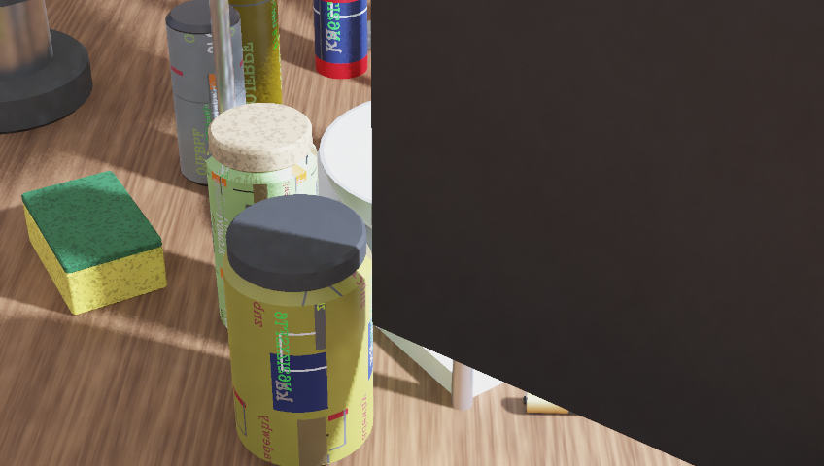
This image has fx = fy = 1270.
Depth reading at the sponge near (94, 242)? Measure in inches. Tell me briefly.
Estimated at 32.8 inches.
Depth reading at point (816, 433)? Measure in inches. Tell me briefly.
Estimated at 21.3 inches.
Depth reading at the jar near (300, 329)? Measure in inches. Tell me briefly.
Estimated at 25.9 inches.
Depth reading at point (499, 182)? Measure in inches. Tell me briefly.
Estimated at 22.7 inches.
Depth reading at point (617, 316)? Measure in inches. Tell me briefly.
Estimated at 22.6 inches.
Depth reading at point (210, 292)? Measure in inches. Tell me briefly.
Estimated at 33.7 inches.
